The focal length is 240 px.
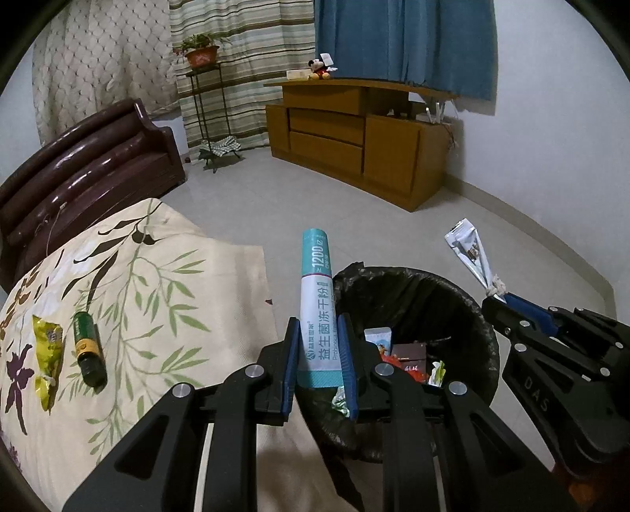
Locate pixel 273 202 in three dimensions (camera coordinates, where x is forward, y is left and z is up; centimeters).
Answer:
(141.3, 27.4, 37.7)

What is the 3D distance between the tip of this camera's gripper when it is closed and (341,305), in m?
0.188

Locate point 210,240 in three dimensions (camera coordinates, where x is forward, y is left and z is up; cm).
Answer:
(22.0, 10.6, 2.4)

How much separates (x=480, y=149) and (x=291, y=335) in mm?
1699

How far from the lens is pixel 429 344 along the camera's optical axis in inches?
12.55

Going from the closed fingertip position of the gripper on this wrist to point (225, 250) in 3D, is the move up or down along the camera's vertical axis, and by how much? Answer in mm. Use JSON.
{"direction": "up", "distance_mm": 49}

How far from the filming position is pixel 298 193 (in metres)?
1.473

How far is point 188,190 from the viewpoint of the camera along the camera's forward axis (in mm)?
1660

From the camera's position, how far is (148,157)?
147.3cm

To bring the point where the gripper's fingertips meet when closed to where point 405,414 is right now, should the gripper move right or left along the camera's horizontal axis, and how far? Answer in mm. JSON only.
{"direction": "right", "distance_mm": 25}

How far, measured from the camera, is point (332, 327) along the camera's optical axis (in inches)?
4.50

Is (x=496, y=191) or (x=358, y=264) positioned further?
(x=496, y=191)

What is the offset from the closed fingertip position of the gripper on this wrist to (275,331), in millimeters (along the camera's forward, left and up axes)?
(58, 35, -19)

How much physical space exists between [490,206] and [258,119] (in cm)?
211.3

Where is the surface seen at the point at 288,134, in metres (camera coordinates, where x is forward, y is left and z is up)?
(1.642, 0.228, 0.988)

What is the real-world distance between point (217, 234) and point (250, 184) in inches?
22.47

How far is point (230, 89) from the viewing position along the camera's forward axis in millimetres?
1679

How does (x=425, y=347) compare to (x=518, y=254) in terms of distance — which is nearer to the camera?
(x=425, y=347)

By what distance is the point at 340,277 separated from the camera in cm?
32.8

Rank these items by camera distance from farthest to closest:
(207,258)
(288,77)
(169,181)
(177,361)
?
(169,181) > (288,77) > (207,258) > (177,361)

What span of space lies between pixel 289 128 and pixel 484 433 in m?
1.911

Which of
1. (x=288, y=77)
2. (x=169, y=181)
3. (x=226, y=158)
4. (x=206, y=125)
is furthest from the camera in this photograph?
(x=226, y=158)

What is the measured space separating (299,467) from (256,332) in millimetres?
100

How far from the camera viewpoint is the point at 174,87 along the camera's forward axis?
1.586m

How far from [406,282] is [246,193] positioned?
1438mm

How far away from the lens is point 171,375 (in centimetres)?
12.1

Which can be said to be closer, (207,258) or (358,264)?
(207,258)
